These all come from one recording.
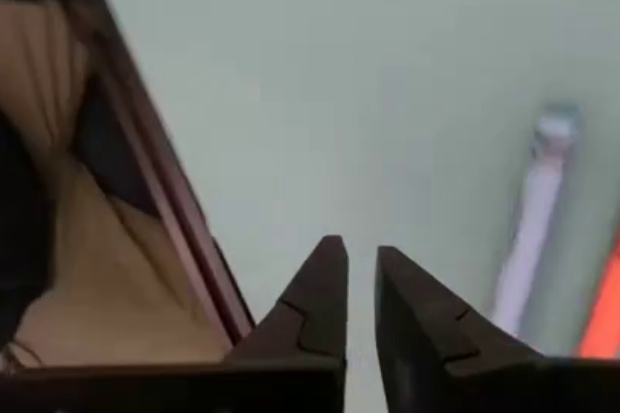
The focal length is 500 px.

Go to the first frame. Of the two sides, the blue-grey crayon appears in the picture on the right.
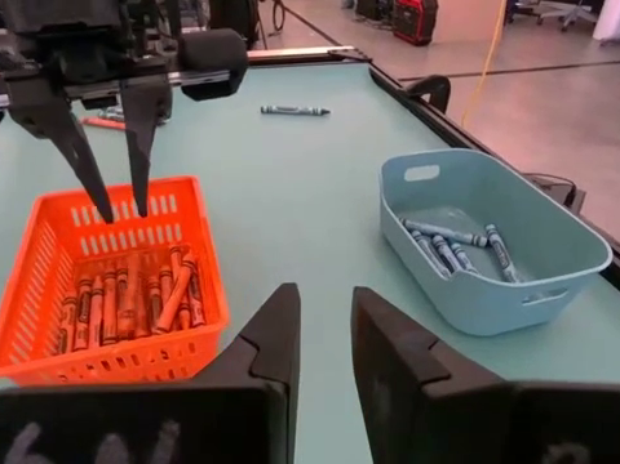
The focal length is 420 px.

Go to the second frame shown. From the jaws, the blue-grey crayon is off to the right as seen in the photo.
